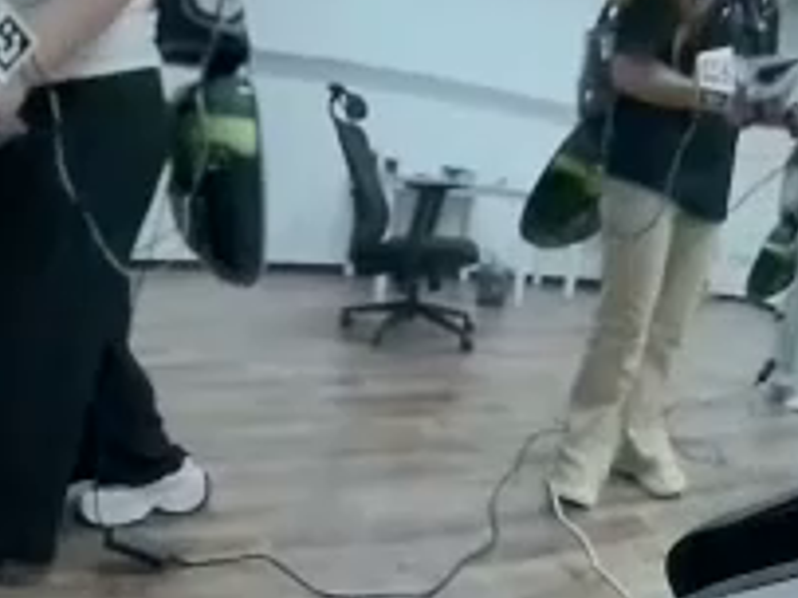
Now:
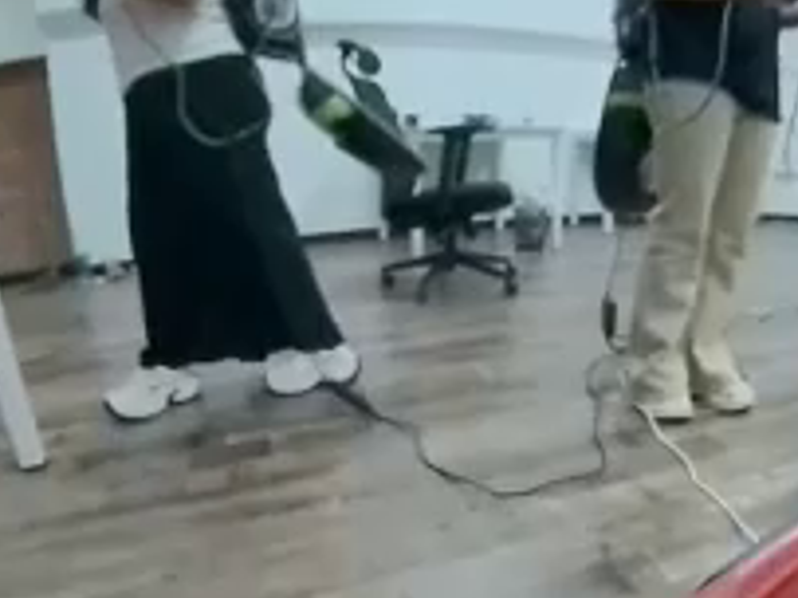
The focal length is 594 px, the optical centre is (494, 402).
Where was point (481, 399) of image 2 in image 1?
[422, 456]
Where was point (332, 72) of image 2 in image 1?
[319, 112]
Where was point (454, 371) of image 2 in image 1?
[399, 424]
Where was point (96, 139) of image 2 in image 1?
hidden
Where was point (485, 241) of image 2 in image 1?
[447, 294]
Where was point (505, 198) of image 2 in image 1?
[471, 255]
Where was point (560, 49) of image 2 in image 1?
[537, 112]
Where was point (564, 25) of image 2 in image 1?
[541, 91]
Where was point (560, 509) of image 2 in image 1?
[484, 578]
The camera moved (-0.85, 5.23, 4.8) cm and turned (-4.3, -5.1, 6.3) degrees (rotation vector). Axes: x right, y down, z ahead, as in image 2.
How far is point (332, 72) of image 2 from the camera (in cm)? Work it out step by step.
Same point in image 1: (319, 112)
Lens distortion: too large to triangulate
Estimated depth ≈ 362.4 cm
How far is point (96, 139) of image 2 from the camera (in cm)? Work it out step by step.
Same point in image 1: hidden, so can't triangulate
Estimated depth ≈ 321.1 cm
